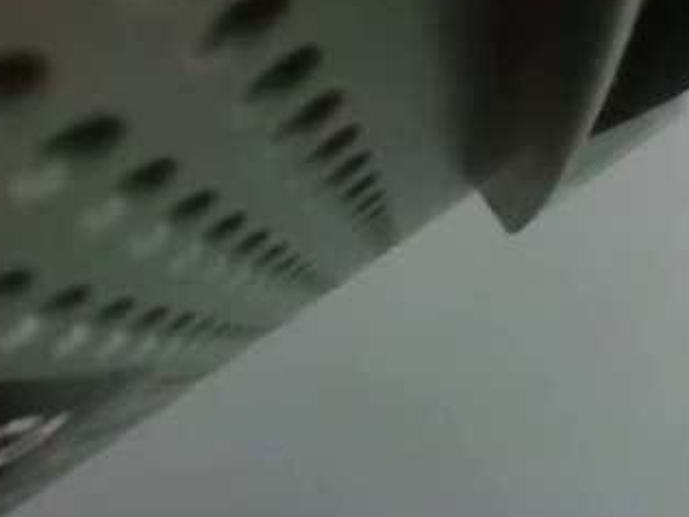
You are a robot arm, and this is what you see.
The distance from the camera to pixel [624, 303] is 18 in.
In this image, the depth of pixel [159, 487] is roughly 17 in.
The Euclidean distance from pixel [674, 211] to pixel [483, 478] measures 5 in.
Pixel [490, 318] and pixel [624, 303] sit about 2 in from each other.
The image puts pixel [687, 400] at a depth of 19 in.
